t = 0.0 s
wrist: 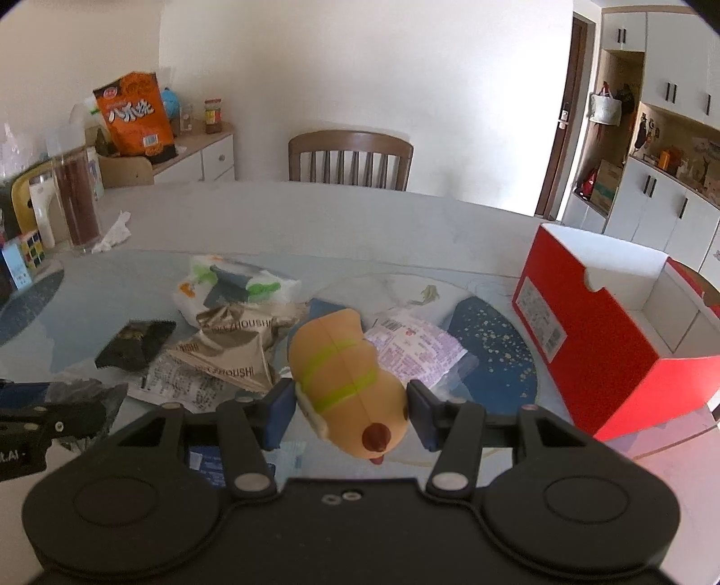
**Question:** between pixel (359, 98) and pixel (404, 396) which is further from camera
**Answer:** pixel (359, 98)

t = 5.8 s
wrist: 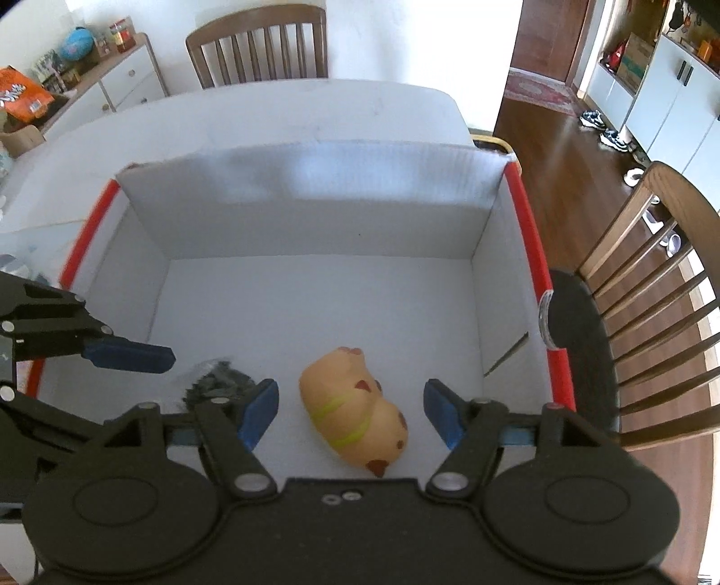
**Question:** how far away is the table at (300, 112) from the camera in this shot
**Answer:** 38 cm

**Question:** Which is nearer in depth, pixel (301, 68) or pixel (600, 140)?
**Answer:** pixel (301, 68)

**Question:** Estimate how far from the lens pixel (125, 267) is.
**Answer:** 21 cm

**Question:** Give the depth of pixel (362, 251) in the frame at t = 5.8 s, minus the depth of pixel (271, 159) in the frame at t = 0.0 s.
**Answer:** -96 cm

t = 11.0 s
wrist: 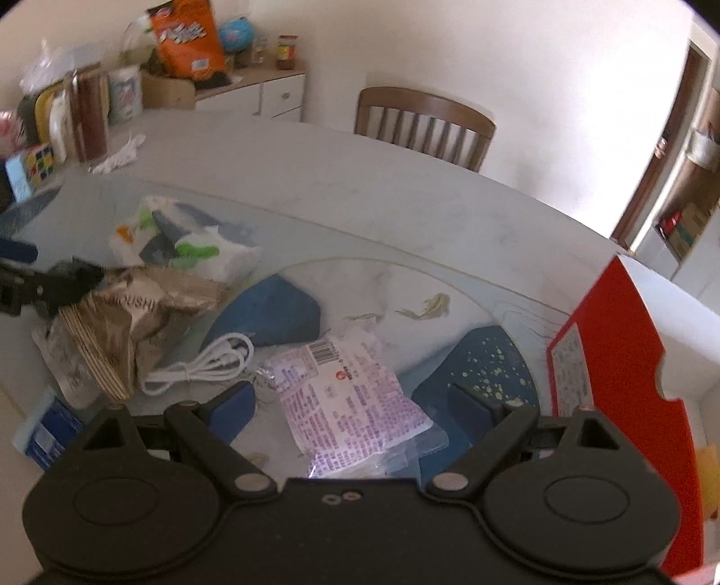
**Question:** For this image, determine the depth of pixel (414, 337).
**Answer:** 24 cm

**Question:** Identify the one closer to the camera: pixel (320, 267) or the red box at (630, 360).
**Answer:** the red box at (630, 360)

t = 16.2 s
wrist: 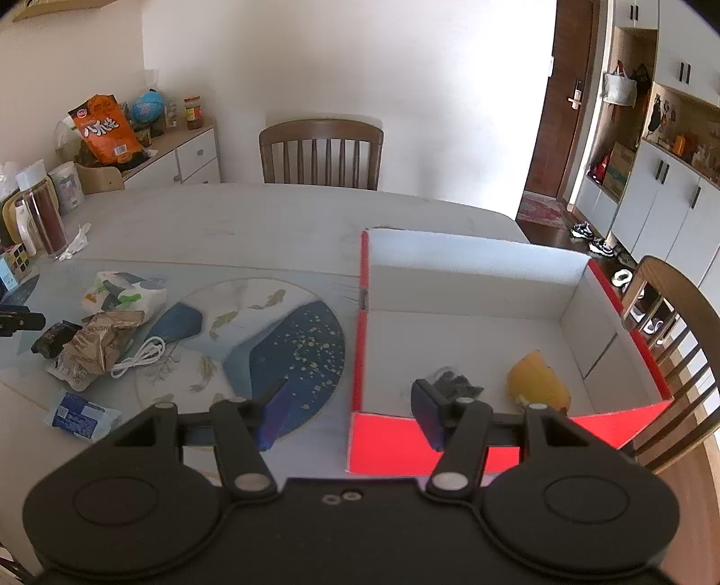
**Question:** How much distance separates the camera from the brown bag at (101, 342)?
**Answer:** 28 cm

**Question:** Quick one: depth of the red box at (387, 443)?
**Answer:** 21 cm

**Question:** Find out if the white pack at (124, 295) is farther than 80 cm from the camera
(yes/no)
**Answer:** no

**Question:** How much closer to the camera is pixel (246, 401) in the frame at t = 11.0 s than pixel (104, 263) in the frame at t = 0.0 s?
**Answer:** 27 cm

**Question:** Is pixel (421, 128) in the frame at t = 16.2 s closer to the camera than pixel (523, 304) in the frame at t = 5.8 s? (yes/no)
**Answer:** no

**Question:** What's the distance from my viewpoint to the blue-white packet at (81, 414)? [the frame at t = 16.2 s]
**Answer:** 25 cm

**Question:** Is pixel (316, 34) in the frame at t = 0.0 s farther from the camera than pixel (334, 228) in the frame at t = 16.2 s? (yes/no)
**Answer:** yes

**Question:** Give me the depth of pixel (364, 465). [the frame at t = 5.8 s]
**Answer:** 17 cm

